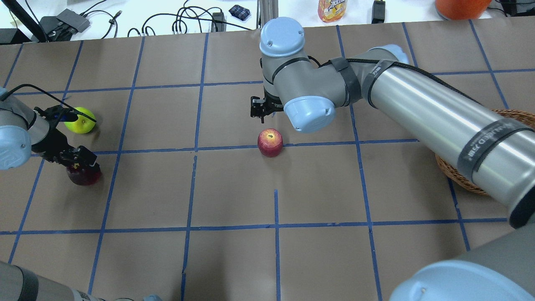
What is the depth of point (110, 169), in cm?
87.6
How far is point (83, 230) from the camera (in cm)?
80.6
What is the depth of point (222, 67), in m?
1.014
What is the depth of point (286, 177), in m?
0.837
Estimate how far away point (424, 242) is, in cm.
74.8
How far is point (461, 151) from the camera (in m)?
0.323
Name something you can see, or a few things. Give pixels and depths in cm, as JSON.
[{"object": "orange bucket with grey lid", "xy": [457, 10], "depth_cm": 109.6}, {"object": "black monitor stand", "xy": [7, 36], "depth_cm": 117.1}, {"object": "yellow juice bottle", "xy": [329, 11], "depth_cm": 114.9}, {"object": "dark blue small pouch", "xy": [240, 13], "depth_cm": 120.9}, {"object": "black power adapter", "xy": [378, 12], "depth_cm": 115.3}]
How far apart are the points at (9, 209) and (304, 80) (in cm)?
93.3
